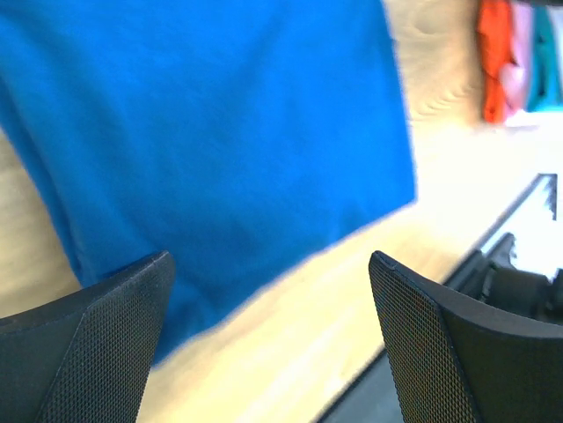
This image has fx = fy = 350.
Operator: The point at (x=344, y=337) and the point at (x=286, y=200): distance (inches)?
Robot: 6 inches
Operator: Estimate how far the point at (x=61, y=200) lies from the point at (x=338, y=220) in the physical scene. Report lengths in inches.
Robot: 6 inches
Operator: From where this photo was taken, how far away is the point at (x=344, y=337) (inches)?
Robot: 11 inches
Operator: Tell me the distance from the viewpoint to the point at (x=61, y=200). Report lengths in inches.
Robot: 5 inches
